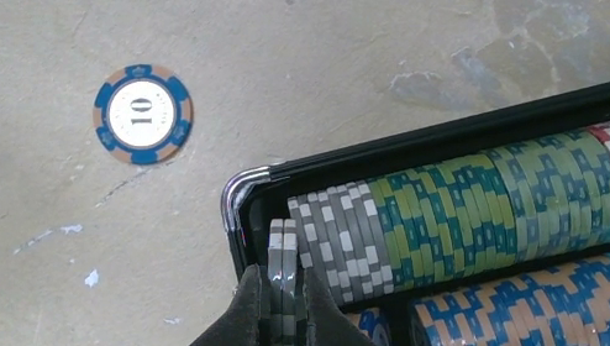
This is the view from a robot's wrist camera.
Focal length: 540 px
Determine whether pixel column 501, row 203 or pixel column 409, row 32 is closer to the camera. Reply in plain English. -> Of the two, pixel column 501, row 203 and pixel column 409, row 32, the one nearest the camera is pixel column 501, row 203.
In terms of distance to the camera, which is greater: pixel column 98, row 195 or pixel column 289, row 335? Reply in plain English. -> Given pixel column 98, row 195 and pixel column 289, row 335, the farther one from the lens is pixel column 98, row 195.
Find the distance between pixel column 521, row 59 and pixel column 569, row 190. No need to be exact. Reply in plain English. -> The direct distance between pixel column 521, row 59 and pixel column 569, row 190 works out to 7 centimetres.
